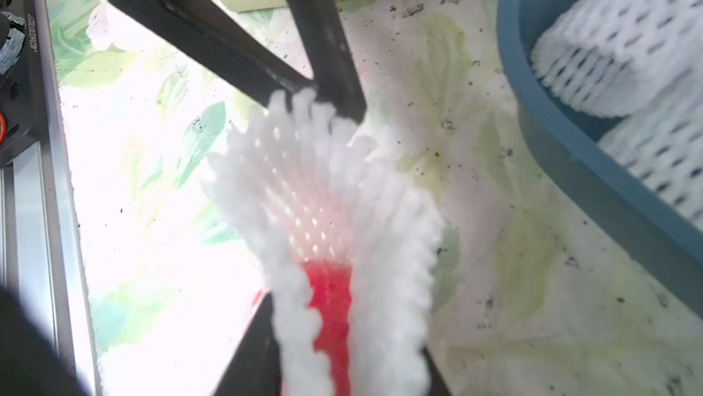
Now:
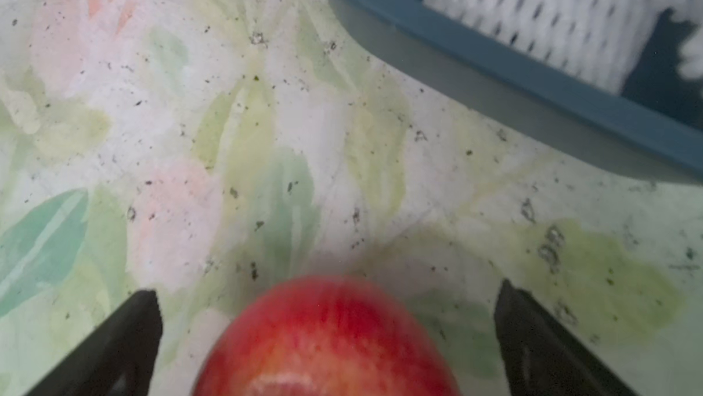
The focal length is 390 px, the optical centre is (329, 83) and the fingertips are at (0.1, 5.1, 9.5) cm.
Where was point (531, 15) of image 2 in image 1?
out of view
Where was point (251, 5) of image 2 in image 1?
[450, 97]
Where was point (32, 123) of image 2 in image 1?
[274, 125]
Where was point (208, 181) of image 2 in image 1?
[373, 215]
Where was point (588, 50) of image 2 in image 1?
out of view
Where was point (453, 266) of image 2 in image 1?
out of view
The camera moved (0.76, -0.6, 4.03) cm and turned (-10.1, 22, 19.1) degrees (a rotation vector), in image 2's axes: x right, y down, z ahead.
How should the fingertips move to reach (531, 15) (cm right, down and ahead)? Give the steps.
Same point in image 1: out of view, so can't triangulate
Depth by eye ≈ 10.3 cm
Right of the camera = (x - centre x) * depth / focal length = (531 - 329) * 10.3 / 390 = 5.3 cm
Down from the camera = (y - centre y) * depth / focal length = (15 - 83) * 10.3 / 390 = -1.8 cm
From the fingertips = (right, down, depth) - fingertips = (5.3, -1.8, 10.3) - (0.1, 5.1, 9.5) = (5.2, -6.9, 0.8) cm
Between the fingers? no
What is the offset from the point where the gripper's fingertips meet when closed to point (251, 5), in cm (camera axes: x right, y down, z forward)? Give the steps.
Same point in image 1: (450, 97)
Lens distortion: small
Corrected for the turn = (450, 97) rotated by (10.1, -22, -19.1) degrees = (286, 14)
Disparity in x = 286 - 251 = 35 px
Pixels from centre = 286 - 329 = -43 px
Depth = (focal length * move right - pixels from centre * move ahead) / disparity = (390 * 0.76 - (-43) * 4.03) / 35 = (296.4 - (-173.29)) / 35 = 469.69 / 35 = 13.4 cm
Right of the camera ≈ -2.7 cm
Down from the camera ≈ -2.5 cm
From the fingertips = (right, down, depth) - fingertips = (-2.7, -2.5, 13.4) - (0.1, 5.1, 9.5) = (-2.8, -7.6, 3.9) cm
Between the fingers? no
